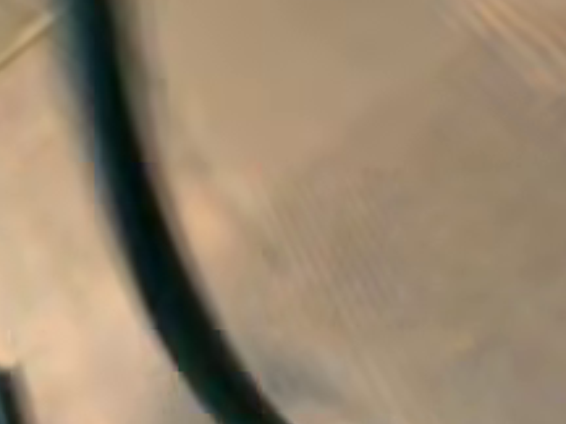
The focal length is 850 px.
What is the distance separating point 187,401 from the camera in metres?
0.495

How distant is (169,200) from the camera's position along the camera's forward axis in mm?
601

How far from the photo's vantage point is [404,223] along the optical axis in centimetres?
48.9

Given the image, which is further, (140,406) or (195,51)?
(195,51)

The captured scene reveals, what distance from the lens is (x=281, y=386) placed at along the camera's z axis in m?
0.469

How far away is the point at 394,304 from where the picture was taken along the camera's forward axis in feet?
1.516

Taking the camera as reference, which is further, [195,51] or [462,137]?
[195,51]

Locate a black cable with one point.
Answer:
(184, 352)

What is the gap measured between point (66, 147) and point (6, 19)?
0.187 meters

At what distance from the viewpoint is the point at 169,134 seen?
2.106 feet

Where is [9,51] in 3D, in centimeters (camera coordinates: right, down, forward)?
(-26.5, -15.4, 82.9)

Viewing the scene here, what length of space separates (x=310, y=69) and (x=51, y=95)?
0.893 ft

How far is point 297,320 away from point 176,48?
0.987 feet

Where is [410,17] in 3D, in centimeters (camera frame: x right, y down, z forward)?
(8.3, -12.8, 58.1)

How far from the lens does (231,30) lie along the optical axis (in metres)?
0.674

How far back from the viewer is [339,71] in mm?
588

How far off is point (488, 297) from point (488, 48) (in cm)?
17.2
